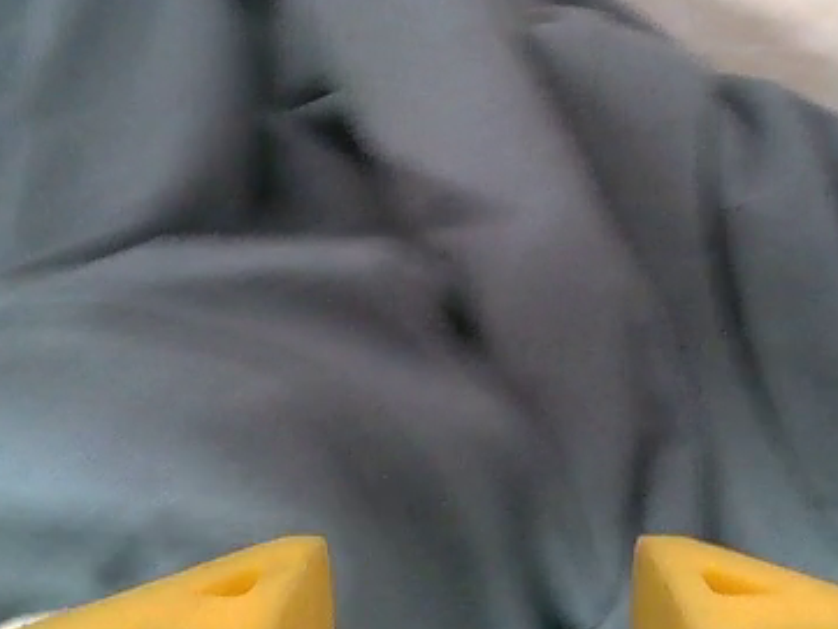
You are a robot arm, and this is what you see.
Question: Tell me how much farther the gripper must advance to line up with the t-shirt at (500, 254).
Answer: 7.7 centimeters

